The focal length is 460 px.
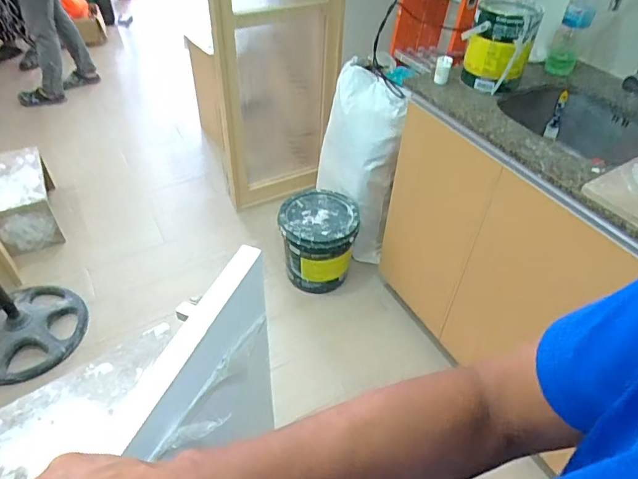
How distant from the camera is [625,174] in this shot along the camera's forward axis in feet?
3.027

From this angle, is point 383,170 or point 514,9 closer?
point 514,9

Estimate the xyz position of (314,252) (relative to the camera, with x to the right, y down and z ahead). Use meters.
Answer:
(-0.015, 0.046, 1.669)

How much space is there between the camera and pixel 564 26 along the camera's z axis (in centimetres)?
119.9

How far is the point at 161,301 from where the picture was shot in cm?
193.5

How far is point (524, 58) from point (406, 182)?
0.484m

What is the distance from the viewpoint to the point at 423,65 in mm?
1743

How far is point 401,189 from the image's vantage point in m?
1.515

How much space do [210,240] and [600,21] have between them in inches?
66.34

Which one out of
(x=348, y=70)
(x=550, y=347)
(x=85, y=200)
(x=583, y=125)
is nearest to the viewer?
(x=550, y=347)

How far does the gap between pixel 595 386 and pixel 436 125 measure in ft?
3.392

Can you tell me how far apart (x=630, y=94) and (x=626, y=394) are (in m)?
1.166

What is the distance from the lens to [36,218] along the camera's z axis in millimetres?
1884

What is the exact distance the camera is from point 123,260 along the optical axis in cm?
204.2

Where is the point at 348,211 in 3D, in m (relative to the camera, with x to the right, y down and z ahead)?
(0.111, -0.106, 1.739)

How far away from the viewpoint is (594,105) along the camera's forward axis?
4.030 feet

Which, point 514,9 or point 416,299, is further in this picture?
point 416,299

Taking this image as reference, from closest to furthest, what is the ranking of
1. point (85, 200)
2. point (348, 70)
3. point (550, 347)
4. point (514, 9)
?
point (550, 347) < point (514, 9) < point (348, 70) < point (85, 200)

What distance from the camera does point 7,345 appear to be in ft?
5.172

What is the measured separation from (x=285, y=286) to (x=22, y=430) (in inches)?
42.84

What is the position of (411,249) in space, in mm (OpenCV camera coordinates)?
(335, 37, 1666)

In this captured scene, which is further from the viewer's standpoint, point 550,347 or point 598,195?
point 598,195

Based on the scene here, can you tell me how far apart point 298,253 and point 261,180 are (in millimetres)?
668
